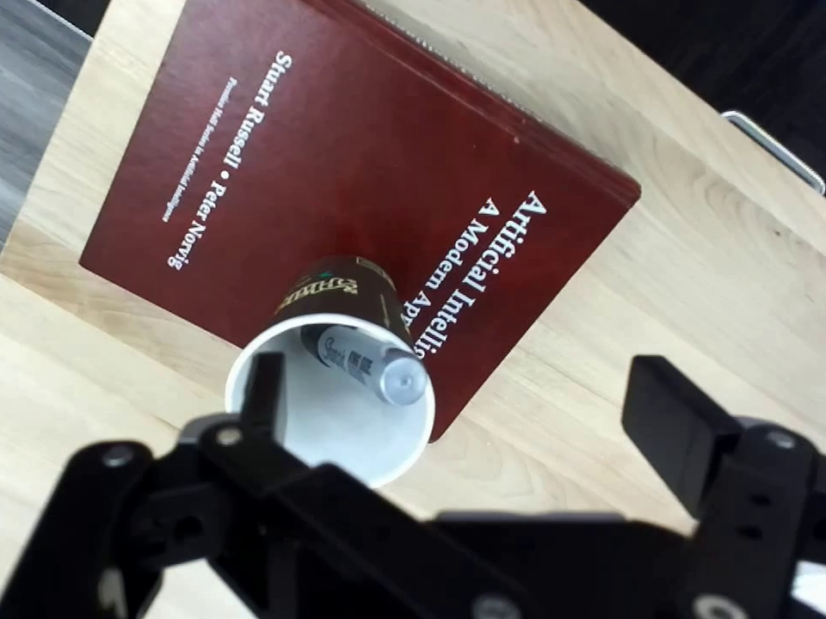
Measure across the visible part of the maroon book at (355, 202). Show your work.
Physical size ≈ 24.1 cm
Endpoints: (147, 99), (550, 300)
Apparent size = √((550 - 147)² + (300 - 99)²) = 450 px
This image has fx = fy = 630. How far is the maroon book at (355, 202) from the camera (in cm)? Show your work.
Depth = focal length · physical size / apparent size = 630 · 24.1 / 450 = 33.7 cm
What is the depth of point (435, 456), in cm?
45.3
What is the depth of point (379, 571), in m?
0.077
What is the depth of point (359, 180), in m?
0.331
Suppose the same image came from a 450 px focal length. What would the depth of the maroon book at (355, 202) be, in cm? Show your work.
Depth = focal length · physical size / apparent size = 450 · 24.1 / 450 = 24.1 cm
